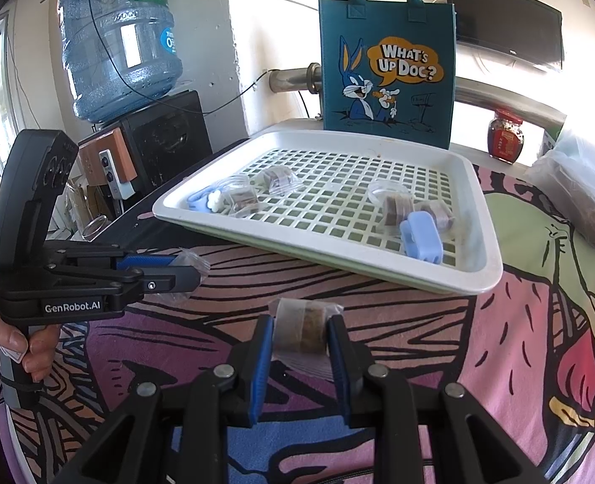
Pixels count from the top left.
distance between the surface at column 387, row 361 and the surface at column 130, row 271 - 17 centimeters
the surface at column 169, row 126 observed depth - 44 centimeters
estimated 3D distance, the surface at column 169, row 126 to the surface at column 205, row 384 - 52 centimeters
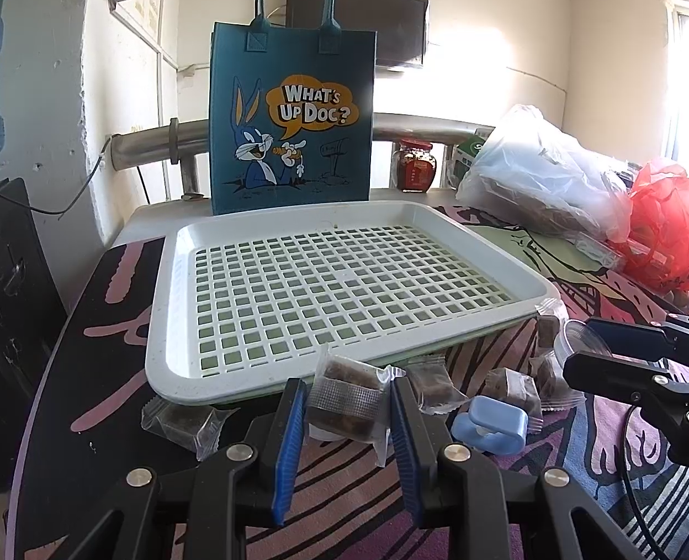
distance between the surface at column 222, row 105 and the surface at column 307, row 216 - 22 centimeters
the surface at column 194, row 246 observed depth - 34 centimeters
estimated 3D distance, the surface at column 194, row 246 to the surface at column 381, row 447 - 30 centimeters
